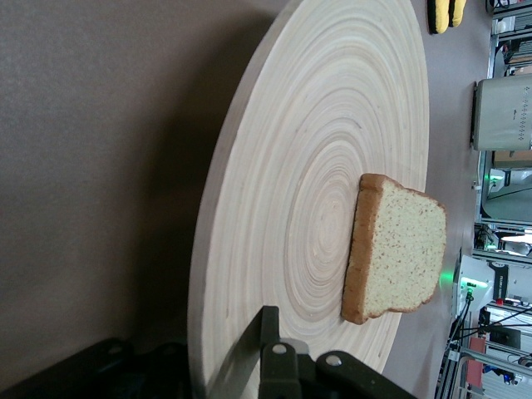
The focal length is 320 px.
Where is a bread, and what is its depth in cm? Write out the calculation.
Position in the image: (397, 245)
Edge pixels: (387, 310), (406, 189)
Span in pixels = sqrt((406 - 387)^2 + (310 - 189)^2) = 122 px
True span ≈ 9.9 cm
Distance = focal length * true span / span in pixels = 320 * 9.9 / 122 = 26.0 cm
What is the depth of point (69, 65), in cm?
9.3
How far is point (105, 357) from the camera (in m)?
0.107
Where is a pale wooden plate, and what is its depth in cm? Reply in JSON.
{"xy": [329, 108], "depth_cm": 18.3}
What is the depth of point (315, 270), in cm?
20.3
